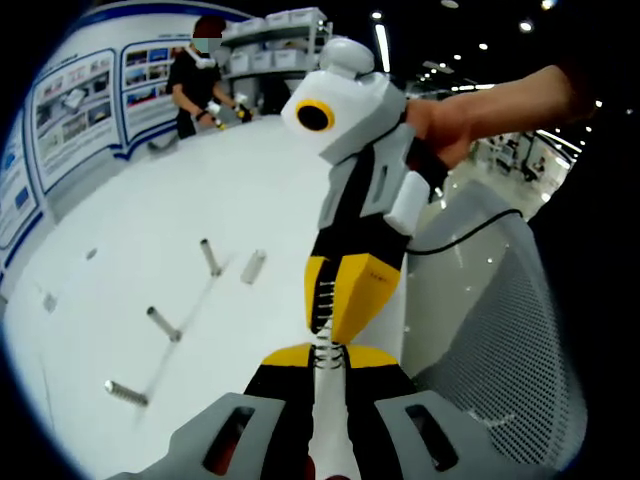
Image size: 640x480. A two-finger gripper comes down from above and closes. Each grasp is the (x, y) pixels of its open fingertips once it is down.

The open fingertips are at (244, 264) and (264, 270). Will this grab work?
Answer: Yes

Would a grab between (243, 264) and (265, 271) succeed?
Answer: Yes

